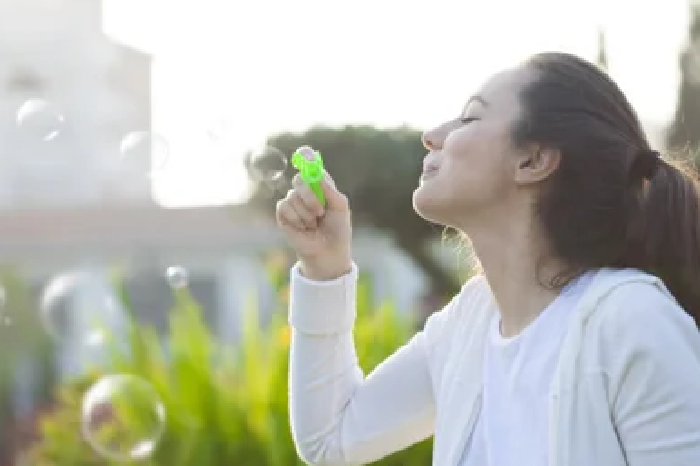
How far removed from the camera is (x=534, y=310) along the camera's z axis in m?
2.25

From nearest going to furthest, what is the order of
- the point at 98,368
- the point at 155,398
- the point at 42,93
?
the point at 155,398
the point at 98,368
the point at 42,93

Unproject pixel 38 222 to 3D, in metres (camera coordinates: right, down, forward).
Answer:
(-5.96, -0.21, 33.23)

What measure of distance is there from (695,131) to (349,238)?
16424 mm

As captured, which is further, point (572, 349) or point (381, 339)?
point (381, 339)

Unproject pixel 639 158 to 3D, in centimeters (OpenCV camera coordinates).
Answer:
(38, -10, 226)

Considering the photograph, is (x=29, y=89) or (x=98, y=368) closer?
(x=98, y=368)

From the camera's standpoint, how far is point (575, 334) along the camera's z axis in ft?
6.79

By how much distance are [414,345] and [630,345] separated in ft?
1.67

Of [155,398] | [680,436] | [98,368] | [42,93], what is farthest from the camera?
[42,93]

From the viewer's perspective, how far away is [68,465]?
661 centimetres

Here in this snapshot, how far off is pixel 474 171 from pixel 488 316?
0.20 metres

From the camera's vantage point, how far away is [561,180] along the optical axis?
89.4 inches

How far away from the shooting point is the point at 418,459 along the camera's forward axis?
19.2ft

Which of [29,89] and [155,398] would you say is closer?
[155,398]

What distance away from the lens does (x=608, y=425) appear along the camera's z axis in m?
2.03

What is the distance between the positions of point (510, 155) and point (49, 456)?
483 cm

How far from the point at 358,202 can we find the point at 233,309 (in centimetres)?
2555

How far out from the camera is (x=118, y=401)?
584 centimetres

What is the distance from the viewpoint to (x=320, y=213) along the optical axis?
2498mm

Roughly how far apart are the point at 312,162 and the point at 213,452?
12.2 ft

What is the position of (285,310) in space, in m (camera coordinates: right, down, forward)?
(-0.25, 0.30, 6.63)

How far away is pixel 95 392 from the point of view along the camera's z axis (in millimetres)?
6163
